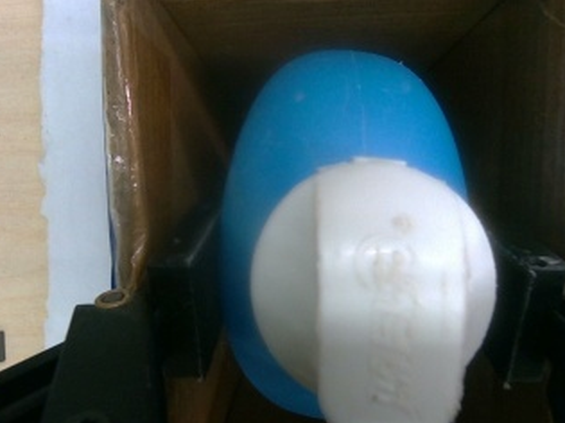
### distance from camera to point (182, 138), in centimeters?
9.7 cm.

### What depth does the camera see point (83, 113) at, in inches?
9.9 in.

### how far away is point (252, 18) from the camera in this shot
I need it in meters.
0.088 m.

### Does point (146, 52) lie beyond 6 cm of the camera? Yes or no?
Yes.

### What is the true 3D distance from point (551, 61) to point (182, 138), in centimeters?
8.8 cm.

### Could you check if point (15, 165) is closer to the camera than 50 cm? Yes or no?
Yes.

